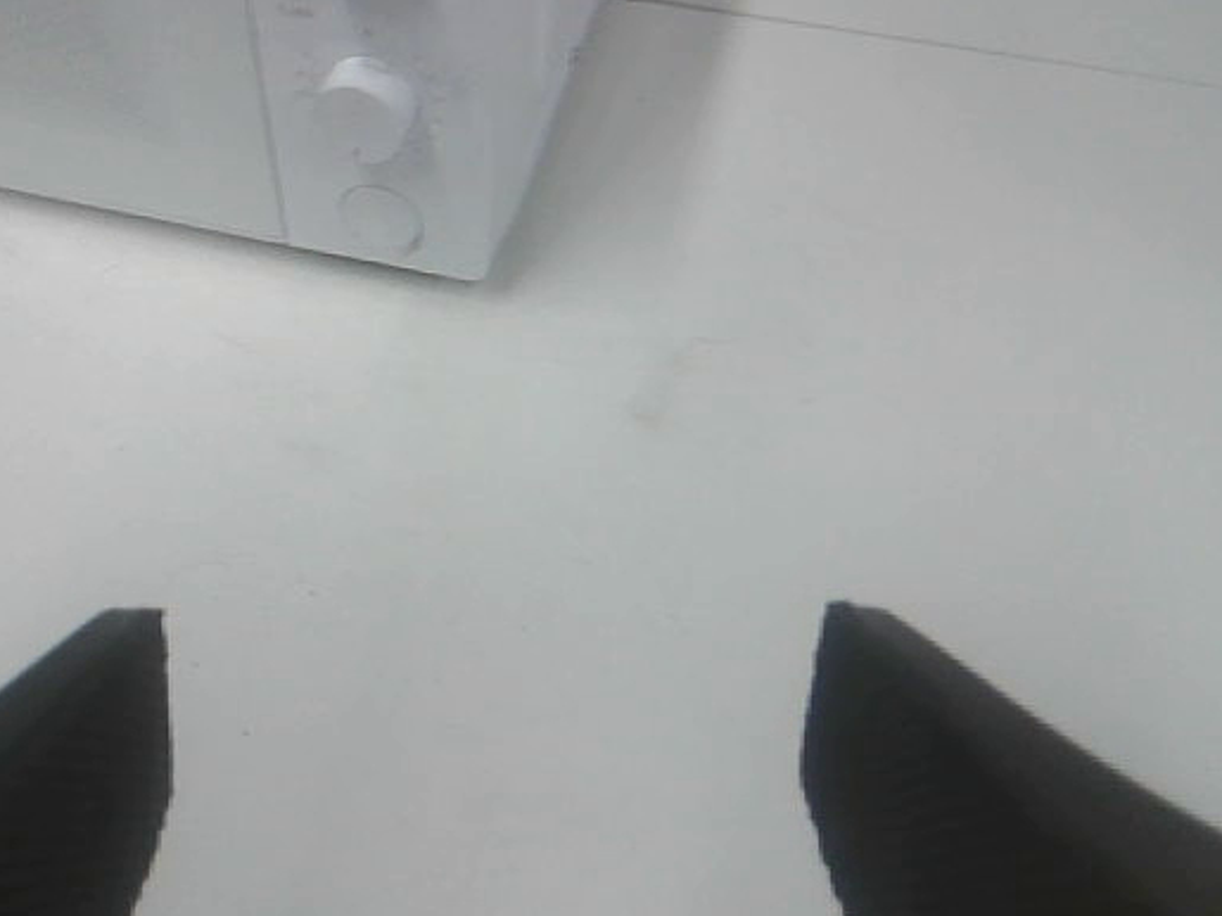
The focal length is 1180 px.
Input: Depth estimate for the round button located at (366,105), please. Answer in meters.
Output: 0.425 m
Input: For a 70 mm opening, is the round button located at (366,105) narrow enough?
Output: Yes
